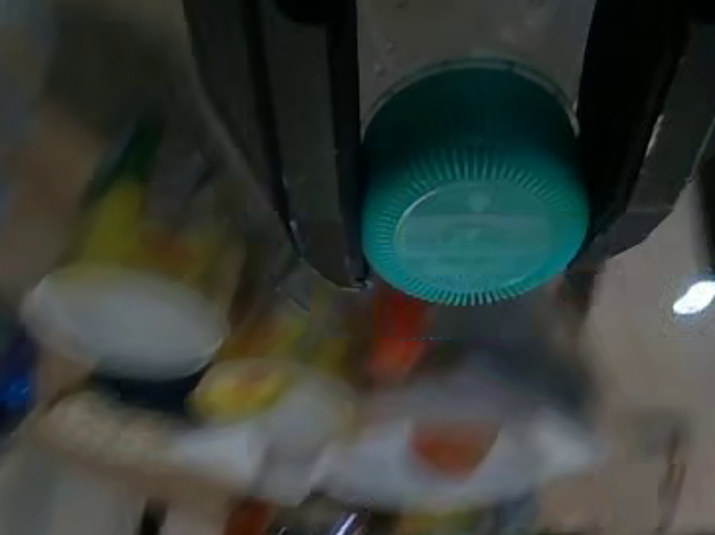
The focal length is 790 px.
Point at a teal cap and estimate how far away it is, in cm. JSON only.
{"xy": [475, 180], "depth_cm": 8.3}
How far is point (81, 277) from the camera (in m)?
0.341
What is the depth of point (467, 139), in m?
0.082
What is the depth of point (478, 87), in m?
0.085
